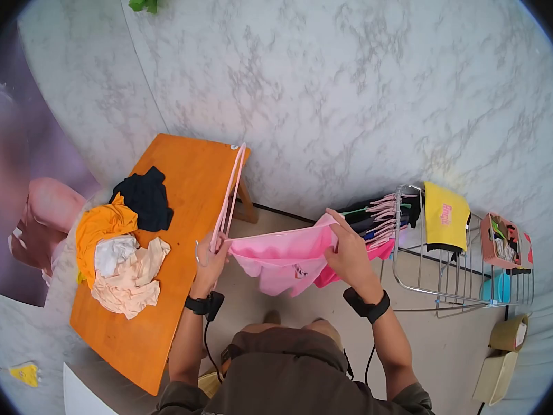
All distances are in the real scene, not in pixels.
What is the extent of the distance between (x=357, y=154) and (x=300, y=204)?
24.09 inches

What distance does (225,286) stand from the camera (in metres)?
1.435

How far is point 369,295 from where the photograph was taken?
31.4 cm

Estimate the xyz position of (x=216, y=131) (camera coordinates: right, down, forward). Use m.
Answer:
(-0.313, -0.398, 1.037)

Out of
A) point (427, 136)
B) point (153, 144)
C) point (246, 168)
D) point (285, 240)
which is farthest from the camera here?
point (246, 168)

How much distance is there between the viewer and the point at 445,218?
0.701m

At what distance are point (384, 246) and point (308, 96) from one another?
78.5 cm

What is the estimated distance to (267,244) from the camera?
20.14 inches

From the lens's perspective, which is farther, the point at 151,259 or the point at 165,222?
the point at 165,222

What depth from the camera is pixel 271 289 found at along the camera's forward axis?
0.783 meters

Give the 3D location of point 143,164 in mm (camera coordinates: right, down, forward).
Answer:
(-668, -223, 903)

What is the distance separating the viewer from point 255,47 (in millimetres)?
580

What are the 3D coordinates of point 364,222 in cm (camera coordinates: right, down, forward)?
(37.3, 6.4, 84.8)

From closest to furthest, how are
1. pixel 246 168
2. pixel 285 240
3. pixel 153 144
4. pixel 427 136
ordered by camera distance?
pixel 285 240
pixel 427 136
pixel 153 144
pixel 246 168

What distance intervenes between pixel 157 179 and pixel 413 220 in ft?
4.461

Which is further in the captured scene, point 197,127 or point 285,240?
point 197,127

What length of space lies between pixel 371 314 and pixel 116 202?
1.021 metres

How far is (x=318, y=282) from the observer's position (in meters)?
1.251

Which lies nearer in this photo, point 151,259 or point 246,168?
point 151,259

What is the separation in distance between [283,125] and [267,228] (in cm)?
93.6

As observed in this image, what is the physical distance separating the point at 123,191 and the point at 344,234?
92.8 centimetres

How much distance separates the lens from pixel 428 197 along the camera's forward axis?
2.418 ft

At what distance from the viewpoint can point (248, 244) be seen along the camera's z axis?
0.508m
